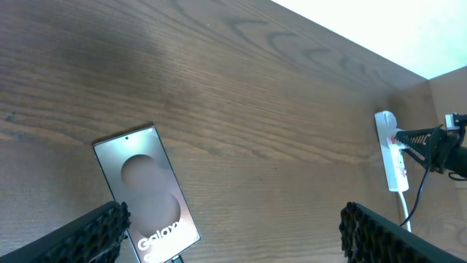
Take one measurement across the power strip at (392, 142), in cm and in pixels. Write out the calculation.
Real span ~ 20.4 cm
Endpoints: (386, 111), (402, 191)
Span in the image = sqrt((402 - 386)**2 + (191 - 111)**2) = 82 px
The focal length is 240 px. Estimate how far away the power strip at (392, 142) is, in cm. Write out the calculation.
Distance = focal length * real span / span in the image = 240 * 20.4 / 82 = 59.7 cm
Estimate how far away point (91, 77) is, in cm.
29.5
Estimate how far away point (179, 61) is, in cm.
36.5
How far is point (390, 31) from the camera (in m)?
0.642
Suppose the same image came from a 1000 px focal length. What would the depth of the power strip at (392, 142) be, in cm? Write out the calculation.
Distance = focal length * real span / span in the image = 1000 * 20.4 / 82 = 248.8 cm
